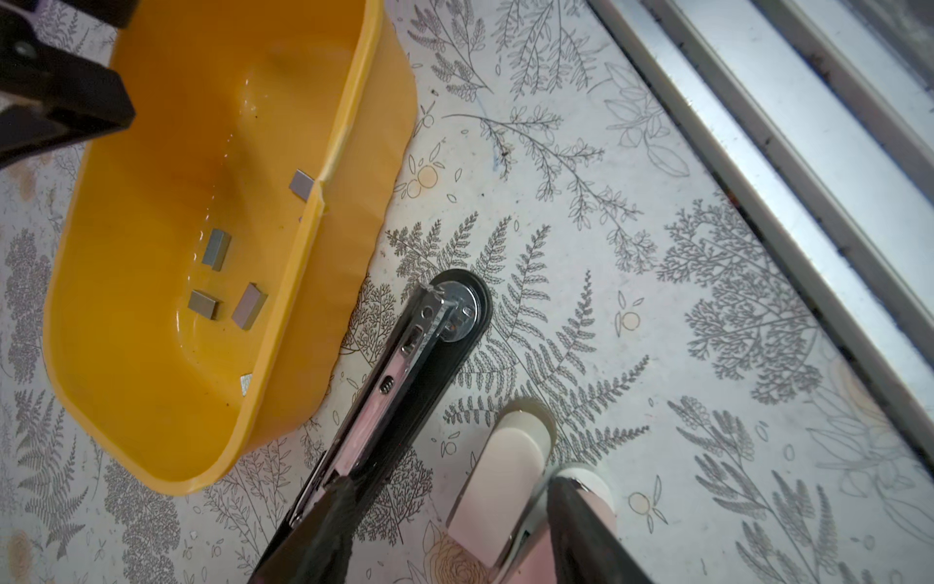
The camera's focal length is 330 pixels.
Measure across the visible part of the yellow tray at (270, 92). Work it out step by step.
Actual size: about 16.4 cm
Edge pixels: (75, 190), (364, 273)
Size in pixels = sqrt((364 - 75)^2 + (273 - 190)^2) = 301 px
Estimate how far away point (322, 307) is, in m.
0.156
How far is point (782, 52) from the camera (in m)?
0.135
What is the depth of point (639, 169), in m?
0.150
